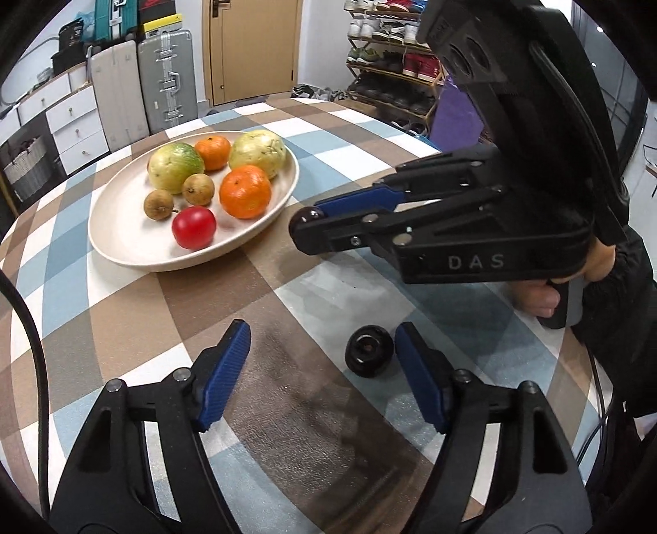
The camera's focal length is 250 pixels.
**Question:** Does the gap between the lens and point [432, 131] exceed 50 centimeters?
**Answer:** Yes.

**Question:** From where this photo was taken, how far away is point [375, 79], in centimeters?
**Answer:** Approx. 142.4 centimeters.

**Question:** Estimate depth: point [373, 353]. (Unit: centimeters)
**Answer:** Approx. 11.7 centimeters.

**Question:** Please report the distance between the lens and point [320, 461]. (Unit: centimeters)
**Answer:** Approx. 9.1 centimeters.

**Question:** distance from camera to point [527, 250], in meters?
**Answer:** Approx. 0.062 meters.

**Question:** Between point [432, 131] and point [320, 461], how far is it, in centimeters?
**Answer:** Approx. 152.5 centimeters.

